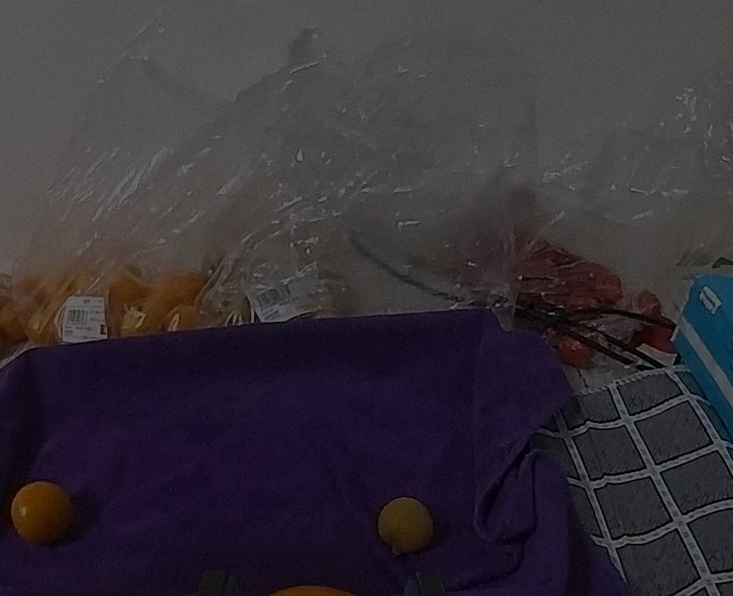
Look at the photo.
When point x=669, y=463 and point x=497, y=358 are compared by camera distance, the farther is point x=497, y=358.
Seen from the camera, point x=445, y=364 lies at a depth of 15 inches.
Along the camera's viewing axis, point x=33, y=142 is 19 inches out.
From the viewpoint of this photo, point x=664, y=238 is 17 inches away.
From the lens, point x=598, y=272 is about 17 inches away.
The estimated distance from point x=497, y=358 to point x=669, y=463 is 5 inches.
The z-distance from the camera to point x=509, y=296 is 16 inches.
